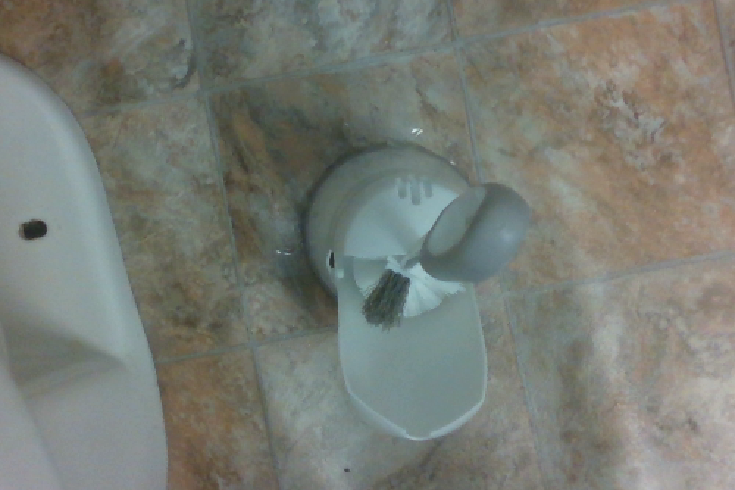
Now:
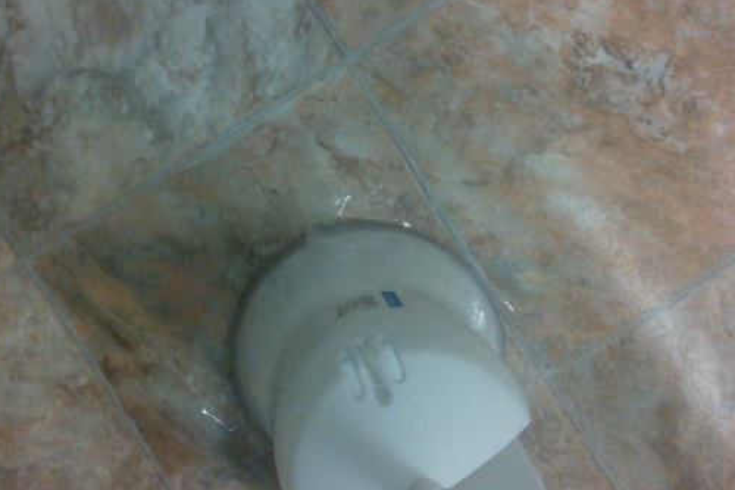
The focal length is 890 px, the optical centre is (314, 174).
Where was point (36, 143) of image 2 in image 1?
[242, 21]
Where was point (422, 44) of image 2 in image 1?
[507, 51]
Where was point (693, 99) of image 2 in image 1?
[670, 153]
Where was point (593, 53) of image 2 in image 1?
[615, 99]
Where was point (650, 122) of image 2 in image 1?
[636, 157]
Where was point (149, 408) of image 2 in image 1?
[244, 214]
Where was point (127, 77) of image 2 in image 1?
[314, 1]
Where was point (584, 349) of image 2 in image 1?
[537, 288]
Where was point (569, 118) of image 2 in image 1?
[584, 134]
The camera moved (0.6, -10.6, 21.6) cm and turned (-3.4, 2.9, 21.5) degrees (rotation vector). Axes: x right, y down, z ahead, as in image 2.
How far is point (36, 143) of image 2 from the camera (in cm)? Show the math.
Same point in image 1: (242, 21)
Lens distortion: small
Without the rotation = (242, 21) rotated by (3.4, -2.9, -21.5) degrees = (134, 12)
Parallax in y = 12 − 143 = -131 px
Pixels from centre = 12 − 174 = -162 px
Depth = (focal length × move down − pixels from centre × move ahead) ÷ parallax = (890 × (-10.6) − (-162) × 21.6) ÷ (-131) = (-9434 − (-3499.2)) ÷ (-131) = -5934.8 ÷ (-131) = 45.3 cm
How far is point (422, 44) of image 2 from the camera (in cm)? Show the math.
Same point in image 1: (507, 51)
Lens distortion: small
Without the rotation = (507, 51) rotated by (3.4, -2.9, -21.5) degrees = (395, -55)
Parallax in y = -55 − 44 = -99 px
Pixels from centre = -55 − 174 = -229 px
Depth = (focal length × move down − pixels from centre × move ahead) ÷ parallax = (890 × (-10.6) − (-229) × 21.6) ÷ (-99) = (-9434 − (-4946.4)) ÷ (-99) = -4487.6 ÷ (-99) = 45.3 cm
